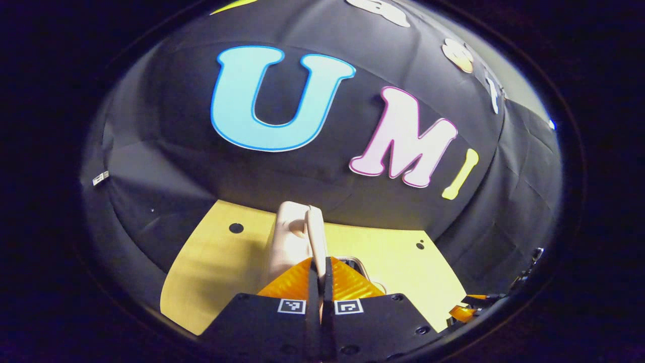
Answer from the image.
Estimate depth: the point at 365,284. 87 mm
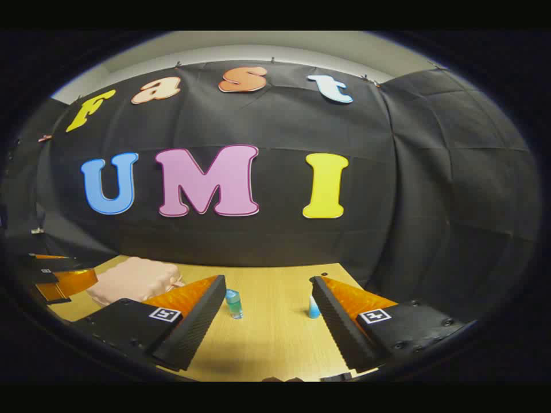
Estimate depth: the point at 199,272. 671 mm
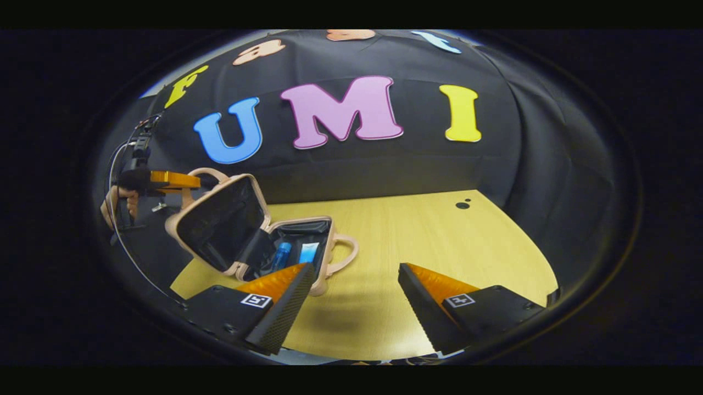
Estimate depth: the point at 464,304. 63 mm
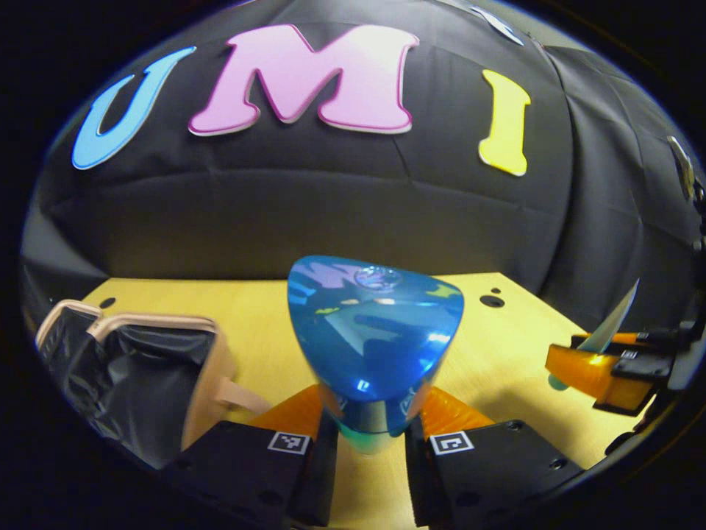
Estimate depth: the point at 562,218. 448 mm
